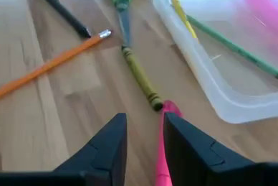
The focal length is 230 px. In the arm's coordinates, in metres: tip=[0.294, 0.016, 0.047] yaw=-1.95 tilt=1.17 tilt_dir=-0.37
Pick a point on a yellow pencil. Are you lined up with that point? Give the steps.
Yellow pencil: pixel (182, 13)
Spot straight below the gripper: (141, 180)
Gap right in the image ≈ 0.058 m
Gap up in the image ≈ 0.186 m
Image right, in the arm's axes = (cos(yaw), sin(yaw)) = (cos(-1.95), sin(-1.95)) = (-0.370, -0.929)
Image up, in the arm's axes = (-sin(yaw), cos(yaw)) = (0.929, -0.370)
Move = gap right · image right + gap up · image up = 0.058 · (-0.370, -0.929) + 0.186 · (0.929, -0.370) = (0.151, -0.123) m
Target = tip + move = (0.294, 0.016) + (0.151, -0.123) = (0.445, -0.107) m
Distance to move = √(0.151² + (-0.123)²) = 0.195 m
Lined up (within 0.02 m)? 0.195 ≥ 0.02, so no
